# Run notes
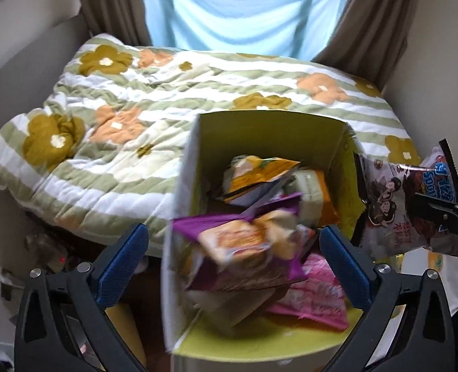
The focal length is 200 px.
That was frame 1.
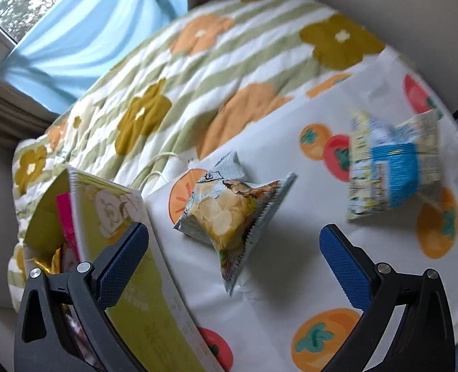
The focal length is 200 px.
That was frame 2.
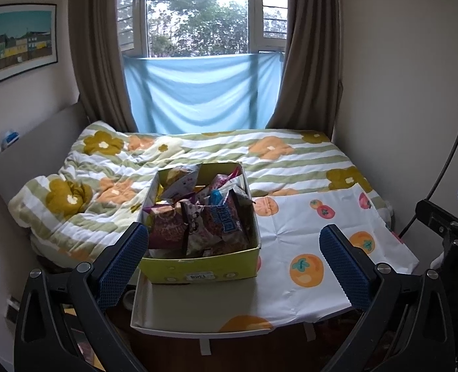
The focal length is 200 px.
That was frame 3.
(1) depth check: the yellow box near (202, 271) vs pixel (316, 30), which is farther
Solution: pixel (316, 30)
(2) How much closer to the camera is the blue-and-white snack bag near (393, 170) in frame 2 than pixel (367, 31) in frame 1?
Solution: 25.5 inches
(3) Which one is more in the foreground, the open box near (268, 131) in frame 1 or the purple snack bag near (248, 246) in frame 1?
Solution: the purple snack bag
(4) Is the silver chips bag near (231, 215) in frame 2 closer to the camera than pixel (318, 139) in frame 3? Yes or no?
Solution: yes
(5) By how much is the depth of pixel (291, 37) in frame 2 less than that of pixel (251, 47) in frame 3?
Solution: 33.1 inches
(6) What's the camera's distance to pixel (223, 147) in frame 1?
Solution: 13.1 inches
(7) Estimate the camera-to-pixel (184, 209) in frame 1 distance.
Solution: 9.6 inches
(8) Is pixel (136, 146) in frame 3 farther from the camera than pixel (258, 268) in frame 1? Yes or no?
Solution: yes
